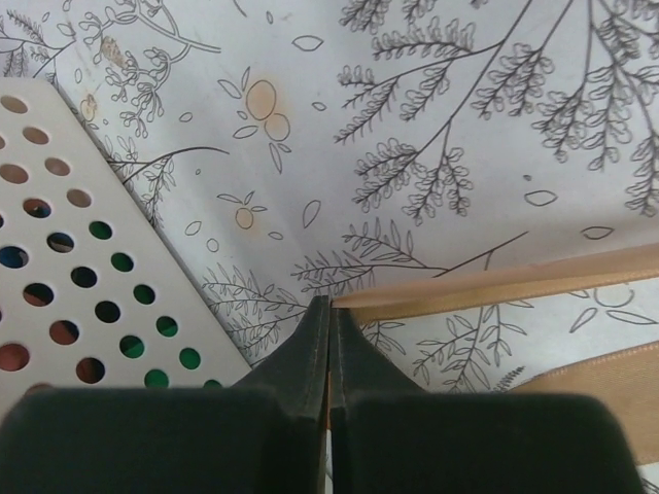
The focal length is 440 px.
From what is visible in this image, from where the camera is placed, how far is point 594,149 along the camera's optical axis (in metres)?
0.098

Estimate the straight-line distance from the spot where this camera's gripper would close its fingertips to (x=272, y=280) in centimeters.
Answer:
2.8

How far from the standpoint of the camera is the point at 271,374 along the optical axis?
0.276 feet

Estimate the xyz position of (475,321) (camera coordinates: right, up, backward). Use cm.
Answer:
(4.2, -2.2, -12.6)

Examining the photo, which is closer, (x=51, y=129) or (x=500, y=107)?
(x=500, y=107)

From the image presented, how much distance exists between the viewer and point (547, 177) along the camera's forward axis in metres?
0.105

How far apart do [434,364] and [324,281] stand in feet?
0.146

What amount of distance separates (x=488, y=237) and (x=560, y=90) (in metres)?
0.039

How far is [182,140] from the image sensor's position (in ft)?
0.541

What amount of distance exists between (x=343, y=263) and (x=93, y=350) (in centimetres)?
8.6

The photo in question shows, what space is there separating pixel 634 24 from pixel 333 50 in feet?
0.233

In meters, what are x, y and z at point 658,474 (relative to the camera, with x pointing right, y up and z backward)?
(0.087, -0.060, -0.113)

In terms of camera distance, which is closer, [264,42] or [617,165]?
[617,165]

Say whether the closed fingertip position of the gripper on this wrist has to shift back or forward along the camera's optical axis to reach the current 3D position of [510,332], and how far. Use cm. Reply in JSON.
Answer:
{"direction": "back", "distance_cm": 2.7}

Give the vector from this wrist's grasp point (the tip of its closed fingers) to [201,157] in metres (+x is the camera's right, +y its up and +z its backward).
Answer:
(-0.048, 0.053, -0.014)

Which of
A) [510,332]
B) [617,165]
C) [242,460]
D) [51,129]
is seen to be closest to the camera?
[242,460]

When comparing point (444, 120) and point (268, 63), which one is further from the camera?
point (268, 63)

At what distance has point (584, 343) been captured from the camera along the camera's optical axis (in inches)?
4.42

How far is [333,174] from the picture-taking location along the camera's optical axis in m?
0.136

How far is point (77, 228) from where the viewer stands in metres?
0.163

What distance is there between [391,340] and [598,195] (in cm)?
7.4

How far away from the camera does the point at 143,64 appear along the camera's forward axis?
163 millimetres

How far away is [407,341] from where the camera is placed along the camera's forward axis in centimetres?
14.1

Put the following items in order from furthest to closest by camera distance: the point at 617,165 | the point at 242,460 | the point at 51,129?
the point at 51,129 > the point at 617,165 > the point at 242,460

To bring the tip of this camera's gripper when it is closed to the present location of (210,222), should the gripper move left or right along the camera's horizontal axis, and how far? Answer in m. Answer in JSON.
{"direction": "left", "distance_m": 0.047}

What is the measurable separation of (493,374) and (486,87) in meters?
0.080

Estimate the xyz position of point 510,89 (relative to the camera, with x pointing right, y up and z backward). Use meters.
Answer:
(0.043, 0.037, -0.103)
